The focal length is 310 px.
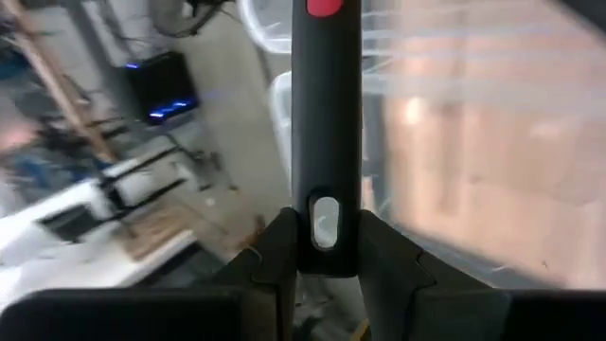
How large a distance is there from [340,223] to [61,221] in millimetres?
3588

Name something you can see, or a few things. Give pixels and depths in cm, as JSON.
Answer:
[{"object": "black handle", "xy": [326, 123], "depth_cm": 9.4}]

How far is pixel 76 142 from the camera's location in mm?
2783

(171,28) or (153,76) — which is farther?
(153,76)

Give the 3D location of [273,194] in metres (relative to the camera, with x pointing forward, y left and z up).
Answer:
(2.604, 0.274, -0.176)

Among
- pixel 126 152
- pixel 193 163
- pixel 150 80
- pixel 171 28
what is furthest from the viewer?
pixel 193 163

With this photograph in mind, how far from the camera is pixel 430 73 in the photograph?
321 millimetres

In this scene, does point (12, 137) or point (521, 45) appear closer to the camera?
point (521, 45)

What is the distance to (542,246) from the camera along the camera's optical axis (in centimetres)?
32.7

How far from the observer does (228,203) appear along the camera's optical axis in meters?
3.417

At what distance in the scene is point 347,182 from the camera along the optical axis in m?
0.095

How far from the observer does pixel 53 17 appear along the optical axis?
223.3 centimetres

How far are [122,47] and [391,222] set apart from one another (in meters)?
2.747

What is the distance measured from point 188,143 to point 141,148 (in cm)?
57.3

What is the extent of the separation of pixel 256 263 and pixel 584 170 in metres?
0.326

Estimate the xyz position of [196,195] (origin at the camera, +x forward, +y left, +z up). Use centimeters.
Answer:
(388.9, 138.6, -27.7)

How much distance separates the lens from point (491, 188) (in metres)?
0.335

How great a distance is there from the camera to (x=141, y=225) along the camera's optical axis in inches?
142.39
